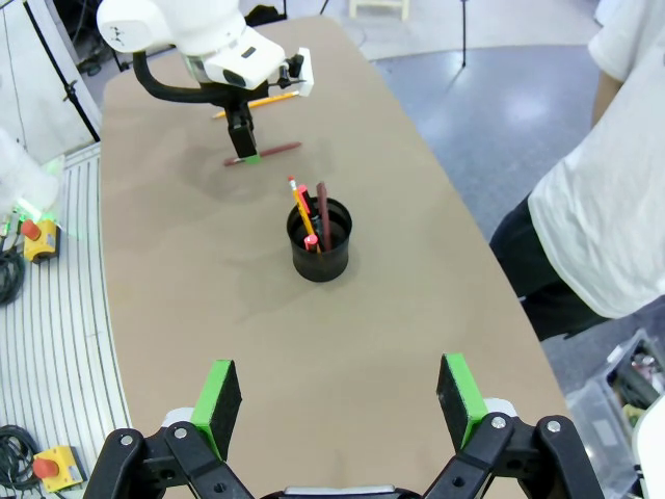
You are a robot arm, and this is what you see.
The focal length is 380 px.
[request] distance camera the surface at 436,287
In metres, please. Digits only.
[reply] 0.539
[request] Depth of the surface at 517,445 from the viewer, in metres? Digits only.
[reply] 0.085
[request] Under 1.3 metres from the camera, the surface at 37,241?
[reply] yes
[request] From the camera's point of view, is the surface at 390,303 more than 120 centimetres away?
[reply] no
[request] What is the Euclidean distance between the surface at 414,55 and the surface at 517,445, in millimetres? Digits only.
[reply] 2577
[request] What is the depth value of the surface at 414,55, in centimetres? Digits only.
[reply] 219.5
